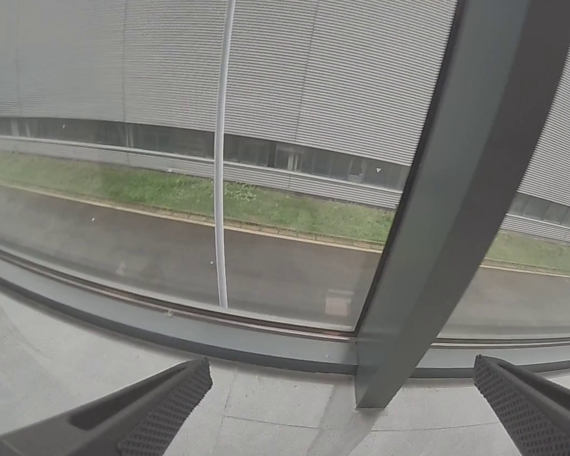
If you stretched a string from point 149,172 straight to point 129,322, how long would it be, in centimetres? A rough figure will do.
35 cm or so.
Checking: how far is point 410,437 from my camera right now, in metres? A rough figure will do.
Close to 0.46 m.
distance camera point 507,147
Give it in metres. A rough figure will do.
About 0.22 m from the camera.
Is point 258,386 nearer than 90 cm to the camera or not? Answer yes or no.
Yes
